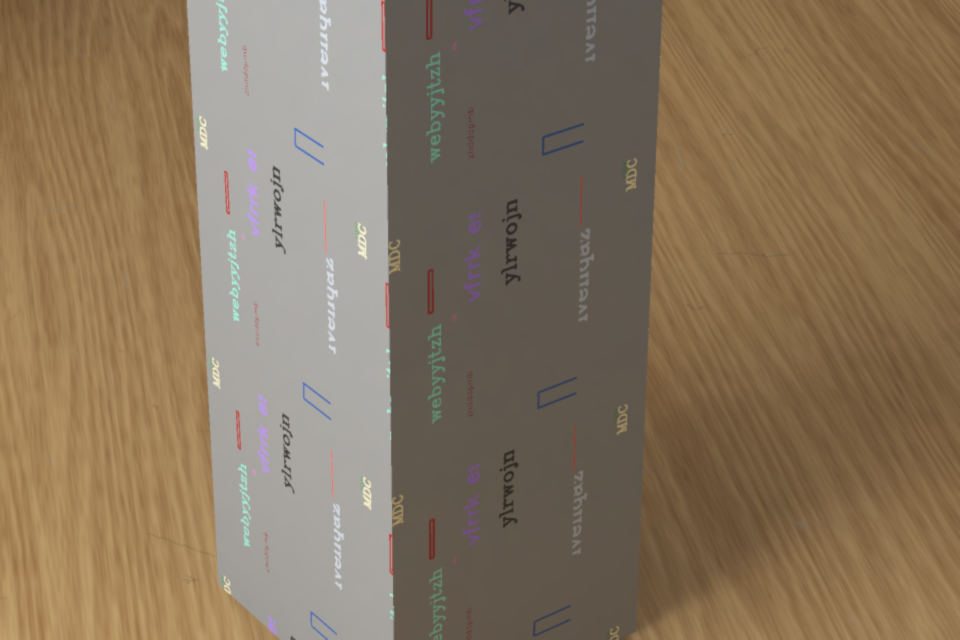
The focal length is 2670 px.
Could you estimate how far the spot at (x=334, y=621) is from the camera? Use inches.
The spot at (x=334, y=621) is at a depth of 23.7 in.
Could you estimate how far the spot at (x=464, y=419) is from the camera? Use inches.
The spot at (x=464, y=419) is at a depth of 22.3 in.
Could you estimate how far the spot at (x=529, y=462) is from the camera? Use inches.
The spot at (x=529, y=462) is at a depth of 23.0 in.
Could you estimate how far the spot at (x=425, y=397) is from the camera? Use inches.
The spot at (x=425, y=397) is at a depth of 21.9 in.
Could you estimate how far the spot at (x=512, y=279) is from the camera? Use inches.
The spot at (x=512, y=279) is at a depth of 21.9 in.
